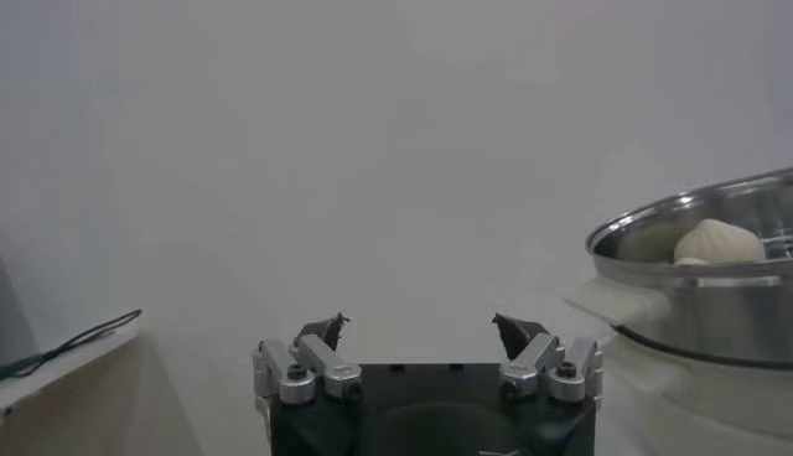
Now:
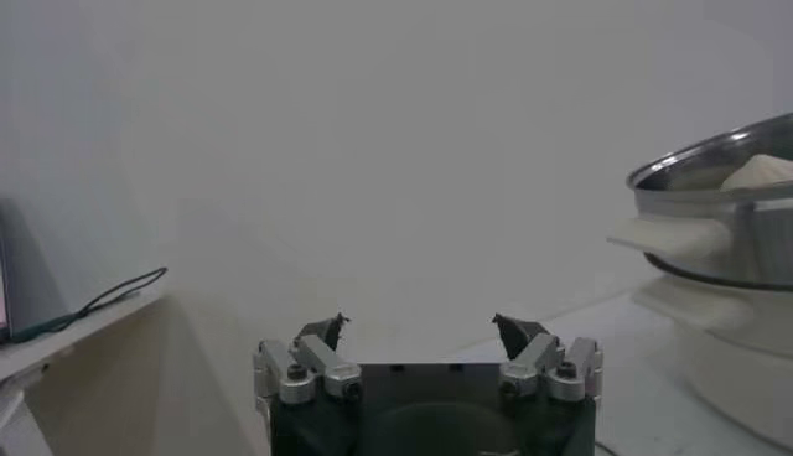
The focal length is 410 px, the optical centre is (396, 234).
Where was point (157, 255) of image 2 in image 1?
[135, 295]
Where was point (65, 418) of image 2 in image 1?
out of view
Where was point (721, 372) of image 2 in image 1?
[673, 434]
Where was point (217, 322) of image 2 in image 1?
[192, 363]
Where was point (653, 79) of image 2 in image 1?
[619, 136]
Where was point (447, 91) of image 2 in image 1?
[425, 142]
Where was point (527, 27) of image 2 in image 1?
[500, 86]
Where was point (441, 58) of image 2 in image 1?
[419, 112]
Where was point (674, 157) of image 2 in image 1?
[630, 217]
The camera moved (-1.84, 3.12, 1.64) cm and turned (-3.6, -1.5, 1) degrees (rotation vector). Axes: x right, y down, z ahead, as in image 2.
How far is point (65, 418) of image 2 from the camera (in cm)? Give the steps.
Same point in image 1: out of view, so can't triangulate
Depth ≈ 73.9 cm
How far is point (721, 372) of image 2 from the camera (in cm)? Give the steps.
Same point in image 1: (673, 434)
Lens distortion: small
Without the rotation = (673, 434) rotated by (3.6, 1.5, -1) degrees = (684, 401)
Shift in x = 684 - 721 = -37 px
Pixels from centre = 684 - 396 = 288 px
Depth = (focal length × move right - pixels from centre × move ahead) / shift = (410 × (-1.84) - 288 × 1.64) / (-37) = (-754.4 - 472.32) / (-37) = -1226.72 / (-37) = 33.2 cm
